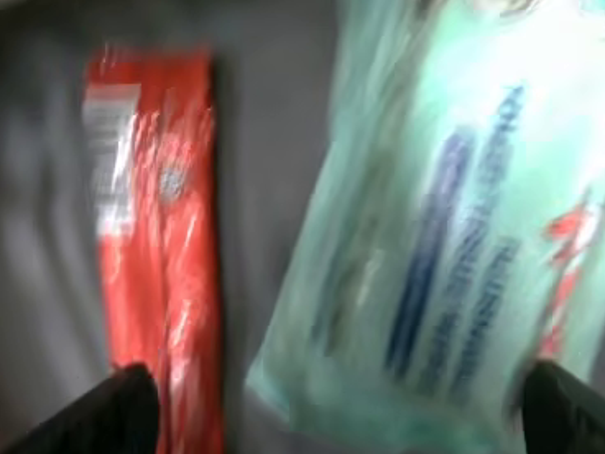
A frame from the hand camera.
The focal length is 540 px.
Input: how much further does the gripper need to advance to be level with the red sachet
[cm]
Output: 5.8 centimetres
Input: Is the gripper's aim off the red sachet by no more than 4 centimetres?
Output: no
